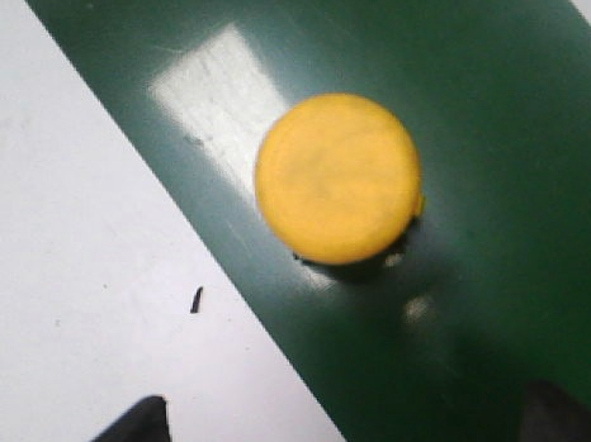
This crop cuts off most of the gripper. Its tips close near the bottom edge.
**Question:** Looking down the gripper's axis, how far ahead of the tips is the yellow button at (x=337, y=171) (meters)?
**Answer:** 0.035 m.

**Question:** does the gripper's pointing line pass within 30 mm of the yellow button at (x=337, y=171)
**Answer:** no

